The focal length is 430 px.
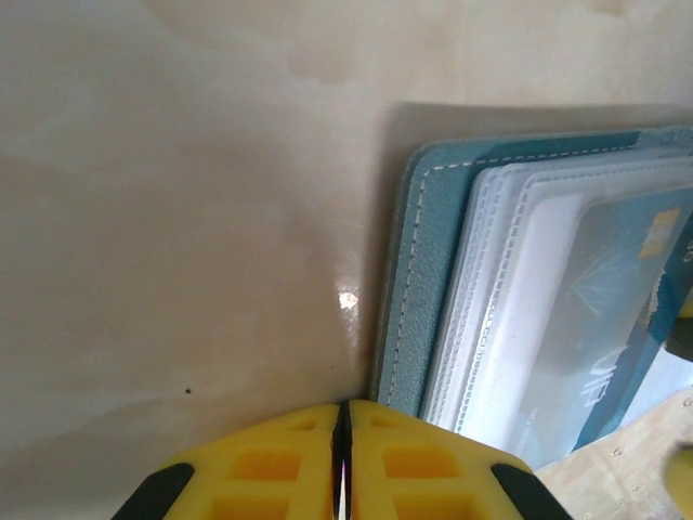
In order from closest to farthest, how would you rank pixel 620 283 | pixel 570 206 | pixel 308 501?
pixel 308 501
pixel 570 206
pixel 620 283

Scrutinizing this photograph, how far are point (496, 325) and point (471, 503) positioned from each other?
3.8 cm

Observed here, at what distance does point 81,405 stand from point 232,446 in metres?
0.023

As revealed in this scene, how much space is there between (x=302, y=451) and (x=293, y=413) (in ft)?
0.043

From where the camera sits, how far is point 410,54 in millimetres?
62

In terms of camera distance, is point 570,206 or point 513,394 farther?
point 513,394

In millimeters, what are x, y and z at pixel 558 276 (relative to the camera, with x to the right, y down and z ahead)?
(45, 3, 87)

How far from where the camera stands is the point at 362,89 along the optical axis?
6.1cm

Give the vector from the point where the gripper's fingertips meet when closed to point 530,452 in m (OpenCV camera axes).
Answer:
(0.053, 0.019, 0.026)

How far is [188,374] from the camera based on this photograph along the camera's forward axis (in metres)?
0.069

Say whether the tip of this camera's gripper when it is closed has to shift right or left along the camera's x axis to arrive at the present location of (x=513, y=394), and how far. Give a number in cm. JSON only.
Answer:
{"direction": "right", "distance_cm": 4.1}

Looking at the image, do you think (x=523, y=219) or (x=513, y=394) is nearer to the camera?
(x=523, y=219)

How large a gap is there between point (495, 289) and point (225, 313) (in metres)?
0.049

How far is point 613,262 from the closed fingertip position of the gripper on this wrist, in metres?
0.069

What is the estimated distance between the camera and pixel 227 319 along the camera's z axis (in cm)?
6.8

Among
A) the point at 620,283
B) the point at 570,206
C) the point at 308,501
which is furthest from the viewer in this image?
the point at 620,283

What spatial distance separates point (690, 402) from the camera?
0.215 metres

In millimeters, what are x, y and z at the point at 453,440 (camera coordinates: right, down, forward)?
(19, 29, 70)

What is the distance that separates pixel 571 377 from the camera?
109 mm

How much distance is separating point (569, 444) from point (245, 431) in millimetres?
107

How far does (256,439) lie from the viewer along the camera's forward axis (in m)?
0.071

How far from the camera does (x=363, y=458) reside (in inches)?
2.56

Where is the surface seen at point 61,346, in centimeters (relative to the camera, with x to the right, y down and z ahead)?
(-3.8, 1.1, 5.8)

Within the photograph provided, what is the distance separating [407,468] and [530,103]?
68mm

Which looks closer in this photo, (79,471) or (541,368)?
(79,471)

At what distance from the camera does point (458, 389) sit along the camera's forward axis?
0.300ft

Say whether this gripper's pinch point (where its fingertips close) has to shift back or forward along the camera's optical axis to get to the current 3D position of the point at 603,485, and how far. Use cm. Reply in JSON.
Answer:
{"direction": "forward", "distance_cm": 11.9}
